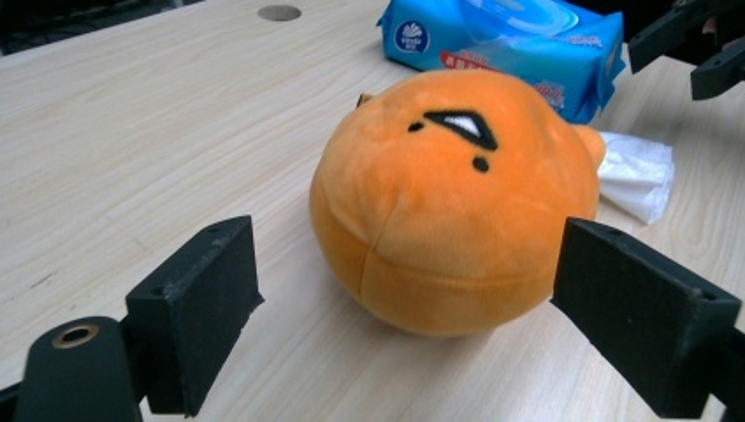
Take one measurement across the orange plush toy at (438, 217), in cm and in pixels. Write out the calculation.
True span ~ 11.2 cm
Endpoints: (381, 319), (517, 79)
Span in the image = sqrt((517 - 381)**2 + (319 - 79)**2) = 276 px
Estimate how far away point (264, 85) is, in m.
0.333
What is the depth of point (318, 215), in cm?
14.8
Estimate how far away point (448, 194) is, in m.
0.122
